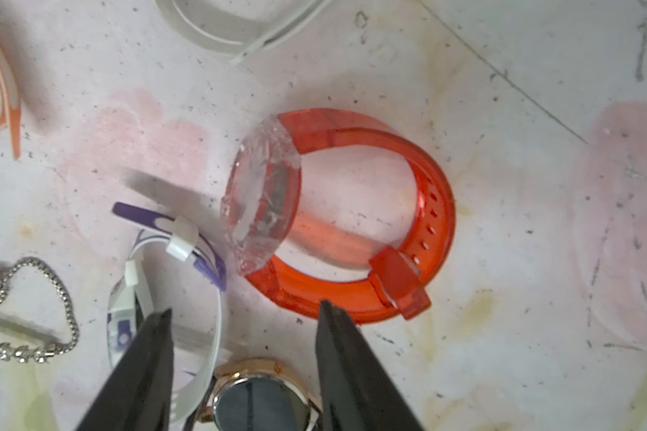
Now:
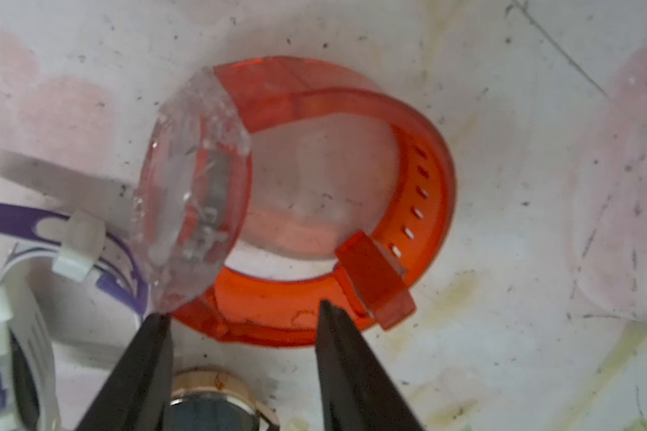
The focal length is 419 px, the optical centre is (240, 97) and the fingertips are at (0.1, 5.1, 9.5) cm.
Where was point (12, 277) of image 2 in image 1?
[138, 256]
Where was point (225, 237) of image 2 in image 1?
[284, 219]
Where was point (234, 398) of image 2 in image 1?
[291, 384]
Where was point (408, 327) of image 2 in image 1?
[437, 338]
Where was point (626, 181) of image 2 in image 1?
[619, 216]
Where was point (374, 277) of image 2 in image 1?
[398, 279]
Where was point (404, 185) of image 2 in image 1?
[421, 209]
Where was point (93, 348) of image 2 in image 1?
[181, 331]
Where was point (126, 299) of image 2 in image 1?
[213, 278]
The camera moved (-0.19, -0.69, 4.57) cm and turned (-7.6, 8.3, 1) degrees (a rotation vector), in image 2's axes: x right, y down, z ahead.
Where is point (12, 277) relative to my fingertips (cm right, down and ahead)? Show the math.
In image 1: (138, 256)
Lens distortion: small
With the camera's turn undone = (138, 256) rotated by (7.6, -8.3, -1) degrees = (79, 203)
Disparity in y = 203 − 277 = -74 px
Pixels from centre = 203 − 97 = 106 px
Depth = (focal length × move down − pixels from centre × move ahead) ÷ disparity = (419 × (-0.69) − 106 × 4.57) ÷ (-74) = (-289.11 − 484.42) ÷ (-74) = -773.53 ÷ (-74) = 10.5 cm
Right of the camera ≈ -5.8 cm
Down from the camera ≈ 4.2 cm
From the fingertips = (right, down, depth) − fingertips = (-5.8, 4.2, 10.5) − (0.1, 5.1, 9.5) = (-5.9, -0.9, 1.0) cm
Between the fingers? no
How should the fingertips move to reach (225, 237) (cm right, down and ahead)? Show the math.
In image 1: (284, 219)
Lens distortion: small
With the camera's turn undone = (284, 219) rotated by (7.6, -8.3, -1) degrees = (224, 160)
Disparity in y = 160 − 237 = -77 px
Pixels from centre = 160 − 97 = 63 px
Depth = (focal length × move down − pixels from centre × move ahead) ÷ disparity = (419 × (-0.69) − 63 × 4.57) ÷ (-77) = (-289.11 − 287.91) ÷ (-77) = -577.02 ÷ (-77) = 7.5 cm
Right of the camera ≈ -0.3 cm
Down from the camera ≈ 2.3 cm
From the fingertips = (right, down, depth) − fingertips = (-0.3, 2.3, 7.5) − (0.1, 5.1, 9.5) = (-0.4, -2.8, -2.0) cm
Between the fingers? no
